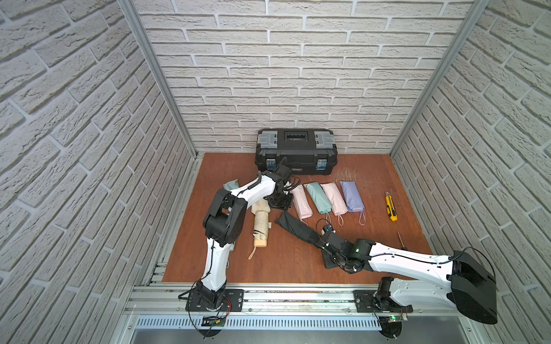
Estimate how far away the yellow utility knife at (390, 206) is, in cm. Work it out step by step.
Edge pixels: (386, 191), (394, 221)
Real span ≈ 15.8 cm
Span in pixels = √((394 - 386)² + (221 - 191)²) = 31 px
Focal length ≈ 210 px
Depth = focal length × real span / span in pixels = 210 × 15.8 / 31 = 107.0 cm
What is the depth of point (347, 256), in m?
0.630
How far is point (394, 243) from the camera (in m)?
0.901
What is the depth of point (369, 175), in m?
1.134
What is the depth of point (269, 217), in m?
0.954
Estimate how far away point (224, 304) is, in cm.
73.8
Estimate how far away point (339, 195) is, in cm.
101.9
